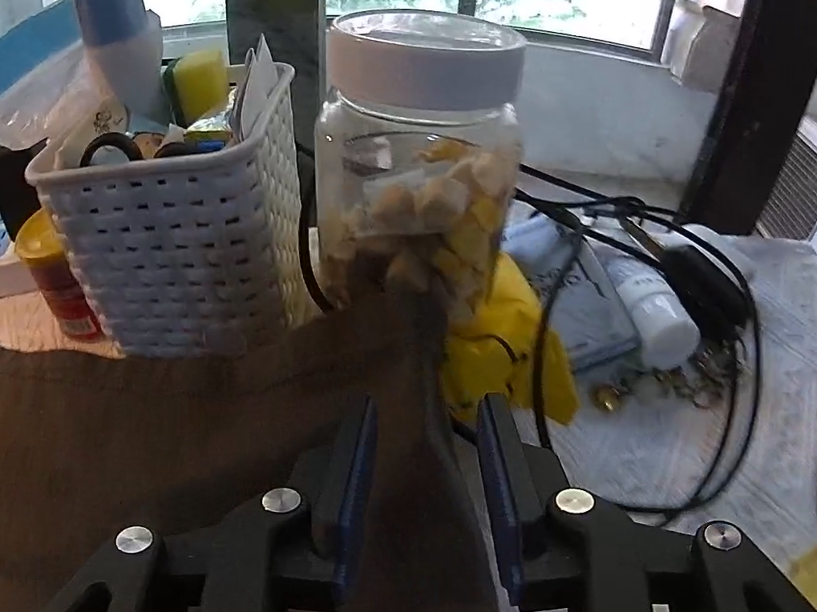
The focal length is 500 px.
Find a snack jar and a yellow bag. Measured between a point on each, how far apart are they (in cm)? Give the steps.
Snack jar: at (415, 128), depth ≈ 14.6 cm
Yellow bag: at (491, 348), depth ≈ 18.7 cm
Difference in the image plane ≈ 7.8 cm
Depth difference = 18.7 − 14.6 = 4.1 cm
Total distance = √(difference in the image plane² + depth difference²) = √(7.8² + 4.1²) = 8.8 cm
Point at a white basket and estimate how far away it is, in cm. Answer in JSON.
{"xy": [179, 251], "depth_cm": 16.9}
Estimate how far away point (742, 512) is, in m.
0.17
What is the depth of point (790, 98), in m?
0.27
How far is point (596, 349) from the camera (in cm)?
21.0
